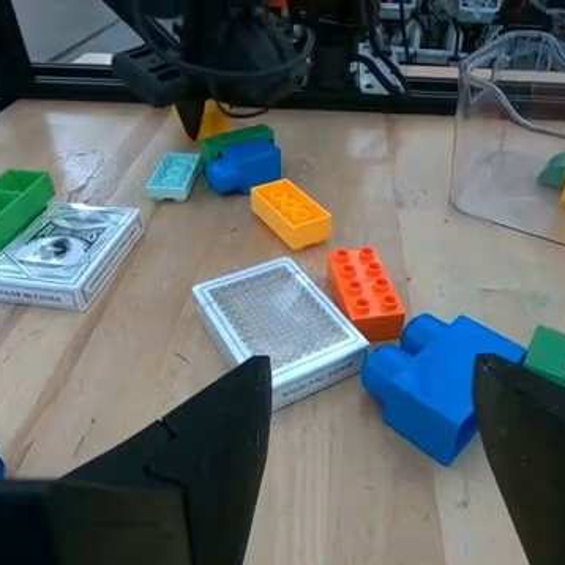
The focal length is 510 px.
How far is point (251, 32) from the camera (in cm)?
38.2
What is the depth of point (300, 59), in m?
0.409
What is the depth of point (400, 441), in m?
0.244
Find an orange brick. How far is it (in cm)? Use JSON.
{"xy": [366, 297], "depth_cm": 29.6}
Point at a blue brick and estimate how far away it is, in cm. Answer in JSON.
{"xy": [415, 373], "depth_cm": 23.8}
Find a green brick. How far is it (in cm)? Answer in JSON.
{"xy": [551, 355], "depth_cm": 24.7}
